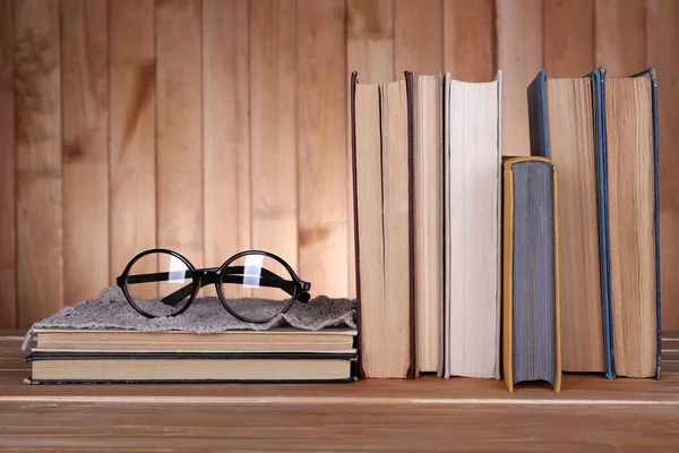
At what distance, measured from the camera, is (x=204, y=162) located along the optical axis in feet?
4.31

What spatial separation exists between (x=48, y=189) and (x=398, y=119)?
95cm

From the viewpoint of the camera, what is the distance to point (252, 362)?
0.63 m

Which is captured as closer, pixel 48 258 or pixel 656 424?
pixel 656 424

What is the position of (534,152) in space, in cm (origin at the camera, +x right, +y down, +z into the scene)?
(21, -8, 69)

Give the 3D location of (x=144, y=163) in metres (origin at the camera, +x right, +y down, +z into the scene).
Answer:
(-0.39, -0.13, 1.32)

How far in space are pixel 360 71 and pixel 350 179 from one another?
8.5 inches

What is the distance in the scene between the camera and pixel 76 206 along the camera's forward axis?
132cm

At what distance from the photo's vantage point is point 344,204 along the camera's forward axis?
133 cm

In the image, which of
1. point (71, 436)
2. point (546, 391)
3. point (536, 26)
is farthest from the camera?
point (536, 26)

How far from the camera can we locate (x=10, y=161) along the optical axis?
4.34ft

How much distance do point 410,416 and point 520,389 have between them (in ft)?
0.42

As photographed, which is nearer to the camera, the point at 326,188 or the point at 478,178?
the point at 478,178

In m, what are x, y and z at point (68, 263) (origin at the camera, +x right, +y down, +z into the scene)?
(-0.55, 0.07, 1.33)

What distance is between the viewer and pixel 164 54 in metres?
1.31

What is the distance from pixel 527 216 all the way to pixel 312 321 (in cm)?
24

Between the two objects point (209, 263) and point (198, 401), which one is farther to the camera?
point (209, 263)

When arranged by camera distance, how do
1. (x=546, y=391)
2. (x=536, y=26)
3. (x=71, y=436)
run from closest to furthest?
1. (x=71, y=436)
2. (x=546, y=391)
3. (x=536, y=26)

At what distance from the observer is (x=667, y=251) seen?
1.30m

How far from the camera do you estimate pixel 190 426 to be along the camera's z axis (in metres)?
0.52

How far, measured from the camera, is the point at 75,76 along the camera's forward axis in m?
1.32

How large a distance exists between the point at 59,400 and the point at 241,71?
0.87 m

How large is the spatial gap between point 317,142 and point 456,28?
0.36m
